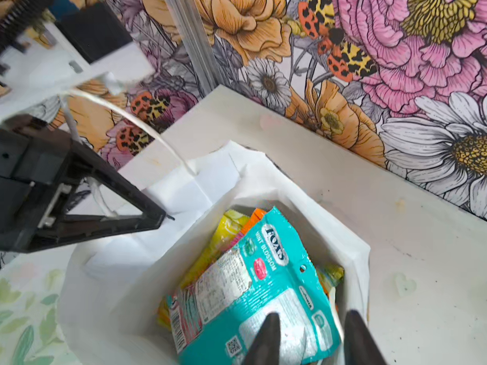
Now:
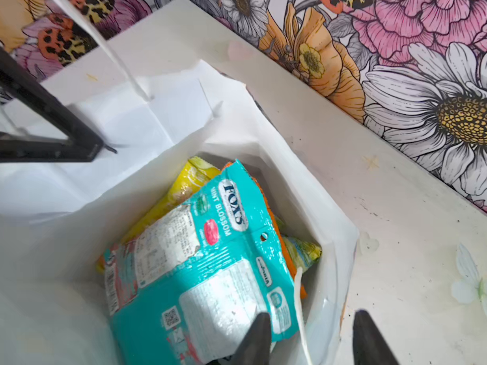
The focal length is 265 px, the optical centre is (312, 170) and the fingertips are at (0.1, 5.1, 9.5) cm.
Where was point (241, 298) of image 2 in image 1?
[291, 322]
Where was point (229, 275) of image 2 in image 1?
[279, 303]
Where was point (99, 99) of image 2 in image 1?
[163, 182]
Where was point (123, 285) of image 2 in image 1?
[188, 323]
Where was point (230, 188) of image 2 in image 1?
[271, 230]
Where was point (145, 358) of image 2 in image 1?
out of view
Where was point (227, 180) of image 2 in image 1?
[267, 225]
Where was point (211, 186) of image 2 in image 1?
[255, 231]
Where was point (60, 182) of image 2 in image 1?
[137, 247]
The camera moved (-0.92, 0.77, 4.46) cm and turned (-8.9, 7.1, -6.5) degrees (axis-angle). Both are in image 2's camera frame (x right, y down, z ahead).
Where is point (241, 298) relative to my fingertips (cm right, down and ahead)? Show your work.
In image 1: (291, 322)
Lens distortion: small, but non-square pixels can throw off triangulation
Depth by eye ≈ 19.2 cm
Right of the camera ≈ -5.2 cm
Down from the camera ≈ 8.6 cm
Offset = (right, down, depth) − fingertips = (-5.2, 8.6, 19.2) − (0.1, 5.1, 9.5) = (-5.3, 3.5, 9.7) cm
If I closed now, would that point be between the fingertips? no
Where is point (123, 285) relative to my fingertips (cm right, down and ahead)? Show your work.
In image 1: (188, 323)
Lens distortion: small, but non-square pixels can throw off triangulation
Depth by eye ≈ 22.2 cm
Right of the camera ≈ -15.9 cm
Down from the camera ≈ 8.9 cm
Offset = (right, down, depth) − fingertips = (-15.9, 8.9, 22.2) − (0.1, 5.1, 9.5) = (-16.0, 3.8, 12.7) cm
If I closed now, would that point be between the fingertips? no
